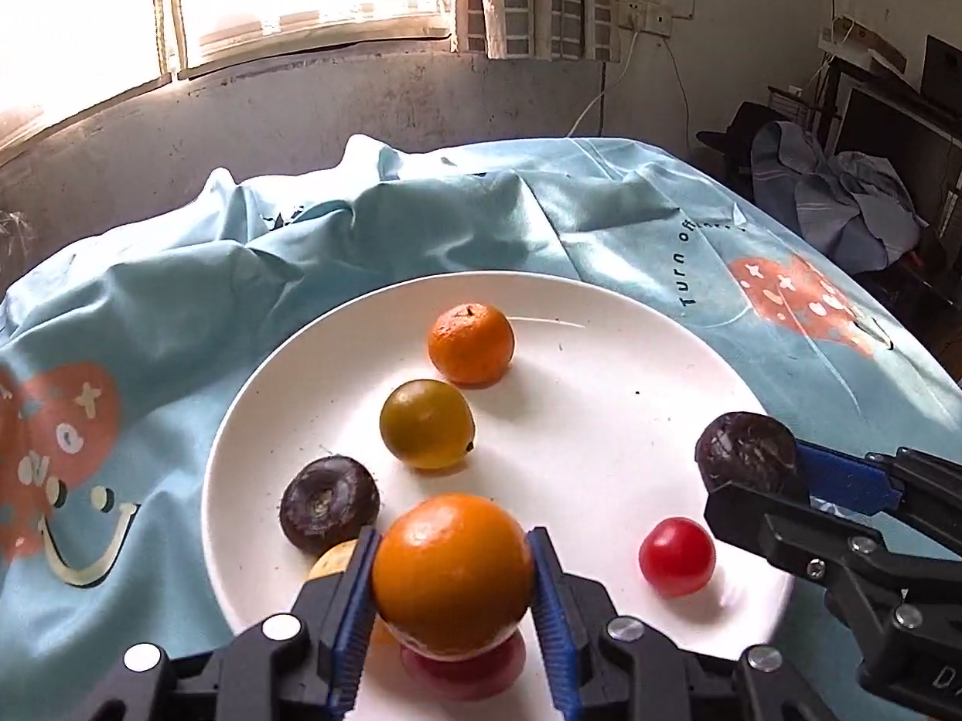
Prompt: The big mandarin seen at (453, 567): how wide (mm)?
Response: About 35mm.

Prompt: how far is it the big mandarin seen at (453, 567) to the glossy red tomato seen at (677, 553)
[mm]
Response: About 107mm.

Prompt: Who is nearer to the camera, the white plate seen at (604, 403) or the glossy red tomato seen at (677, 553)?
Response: The glossy red tomato.

